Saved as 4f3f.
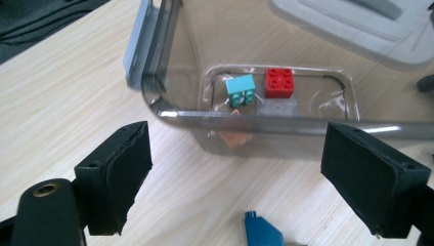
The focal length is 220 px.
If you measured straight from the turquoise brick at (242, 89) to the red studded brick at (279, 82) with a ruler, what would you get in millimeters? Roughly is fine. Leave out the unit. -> 51
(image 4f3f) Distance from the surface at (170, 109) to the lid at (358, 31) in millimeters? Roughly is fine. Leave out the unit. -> 312
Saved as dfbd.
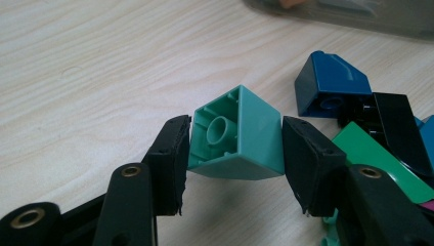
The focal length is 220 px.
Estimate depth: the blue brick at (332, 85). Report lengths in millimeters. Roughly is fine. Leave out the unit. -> 128
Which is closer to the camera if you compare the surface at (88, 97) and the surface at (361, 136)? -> surface at (361, 136)
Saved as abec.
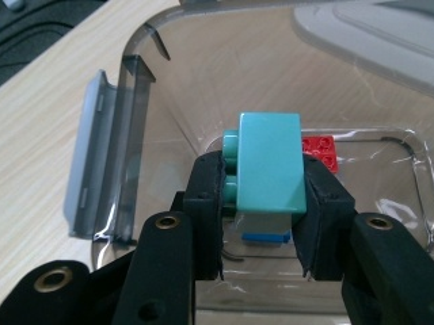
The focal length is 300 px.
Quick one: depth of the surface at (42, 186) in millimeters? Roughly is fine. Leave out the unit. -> 287
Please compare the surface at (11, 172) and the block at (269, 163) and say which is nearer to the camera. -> block at (269, 163)
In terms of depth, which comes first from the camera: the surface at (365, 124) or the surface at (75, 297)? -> surface at (75, 297)
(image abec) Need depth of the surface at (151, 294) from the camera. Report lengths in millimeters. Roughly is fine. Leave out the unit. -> 53
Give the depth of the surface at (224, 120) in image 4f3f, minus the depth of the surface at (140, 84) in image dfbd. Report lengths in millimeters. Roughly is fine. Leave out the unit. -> -26
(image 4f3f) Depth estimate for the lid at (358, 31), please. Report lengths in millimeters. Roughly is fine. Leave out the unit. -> 312
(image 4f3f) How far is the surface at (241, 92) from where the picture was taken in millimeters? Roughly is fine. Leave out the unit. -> 256
